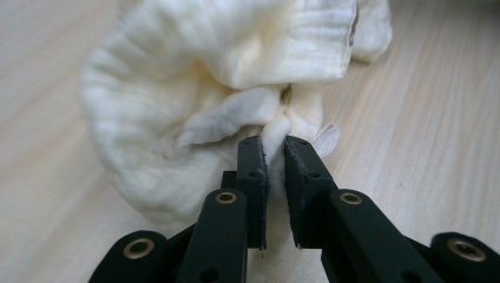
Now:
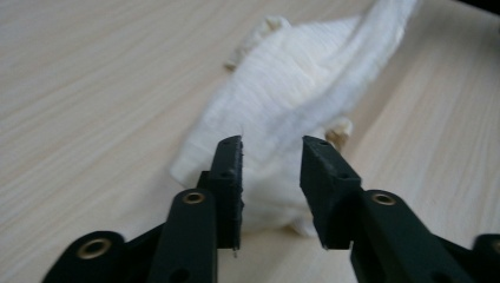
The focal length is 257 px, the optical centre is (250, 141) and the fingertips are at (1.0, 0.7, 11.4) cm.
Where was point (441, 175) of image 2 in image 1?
[408, 146]
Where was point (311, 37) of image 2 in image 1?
out of view
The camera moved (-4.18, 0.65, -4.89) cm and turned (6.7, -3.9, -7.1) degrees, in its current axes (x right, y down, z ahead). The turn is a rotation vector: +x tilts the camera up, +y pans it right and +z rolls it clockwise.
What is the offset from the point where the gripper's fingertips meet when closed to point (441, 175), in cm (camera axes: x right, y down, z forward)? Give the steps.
Same point in image 1: (408, 146)
Lens distortion: small
Without the rotation = (408, 146) rotated by (-6.7, 3.9, 7.1) degrees = (432, 199)
Disparity in y = 199 - 175 = 24 px
Pixels from centre = 199 - 141 = 58 px
Depth = (focal length × move down - pixels from centre × move ahead) / disparity = (257 × 0.65 - 58 × (-4.89)) / 24 = (167.05 - (-283.62)) / 24 = 450.67 / 24 = 18.8 cm
Right of the camera ≈ 14.2 cm
Down from the camera ≈ 2.5 cm
Offset = (right, down, depth) - fingertips = (14.2, 2.5, 18.8) - (1.0, 0.7, 11.4) = (13.2, 1.8, 7.4) cm
Would closing now pinch that exact spot? no
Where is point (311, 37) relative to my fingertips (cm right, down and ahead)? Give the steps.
Same point in image 1: out of view, so can't triangulate
Depth ≈ 18.5 cm
Right of the camera ≈ 4.5 cm
Down from the camera ≈ -7.6 cm
Offset = (right, down, depth) - fingertips = (4.5, -7.6, 18.5) - (1.0, 0.7, 11.4) = (3.5, -8.3, 7.1) cm
Would closing now pinch that exact spot? no
